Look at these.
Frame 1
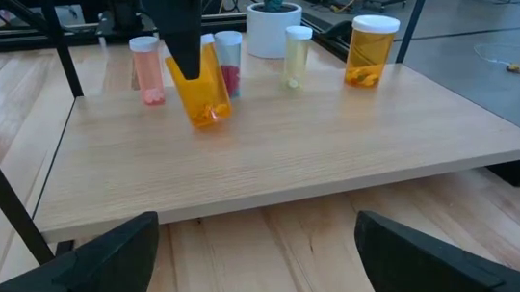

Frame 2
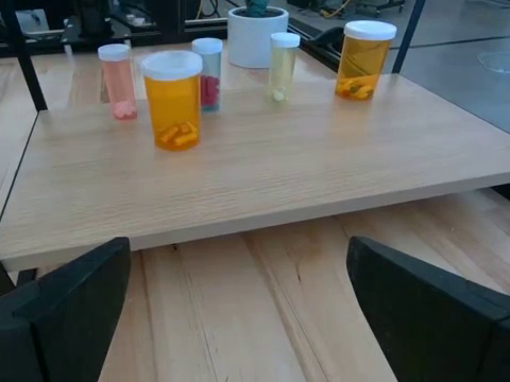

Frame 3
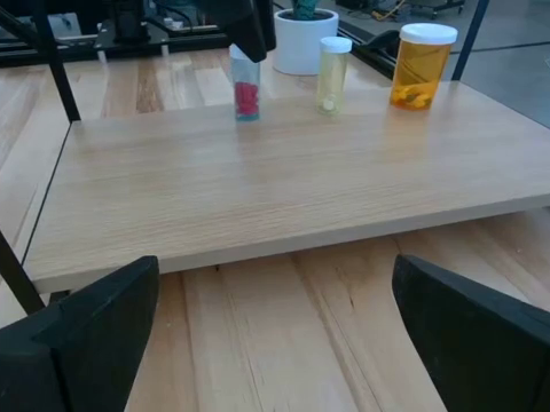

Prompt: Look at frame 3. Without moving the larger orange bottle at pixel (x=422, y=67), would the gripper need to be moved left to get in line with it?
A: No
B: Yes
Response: A

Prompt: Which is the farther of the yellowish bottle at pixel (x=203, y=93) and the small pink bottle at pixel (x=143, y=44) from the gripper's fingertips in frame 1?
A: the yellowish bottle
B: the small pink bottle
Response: B

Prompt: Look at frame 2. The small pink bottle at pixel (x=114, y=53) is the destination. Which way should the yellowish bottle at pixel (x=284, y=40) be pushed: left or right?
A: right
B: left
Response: B

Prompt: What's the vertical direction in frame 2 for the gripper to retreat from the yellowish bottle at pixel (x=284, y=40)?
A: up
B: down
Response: B

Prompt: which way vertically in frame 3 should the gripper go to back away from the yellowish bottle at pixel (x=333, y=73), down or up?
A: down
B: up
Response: A

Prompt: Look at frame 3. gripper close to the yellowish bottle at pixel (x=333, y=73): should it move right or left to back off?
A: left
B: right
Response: A

